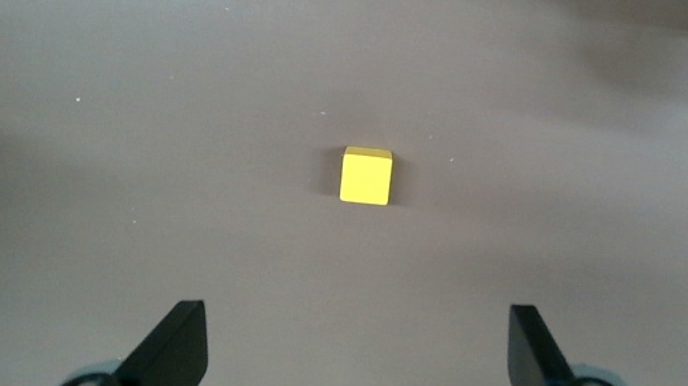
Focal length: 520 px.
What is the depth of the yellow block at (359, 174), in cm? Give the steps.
Actual span ~ 4.8 cm
Edge pixels: (343, 173), (389, 178)
Span in the image = sqrt((389 - 343)**2 + (178 - 173)**2) = 46 px
Depth = focal length * actual span / span in the image = 520 * 4.8 / 46 = 54.3 cm
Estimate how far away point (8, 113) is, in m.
0.561
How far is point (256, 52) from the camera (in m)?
0.558
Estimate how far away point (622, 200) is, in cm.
59.1
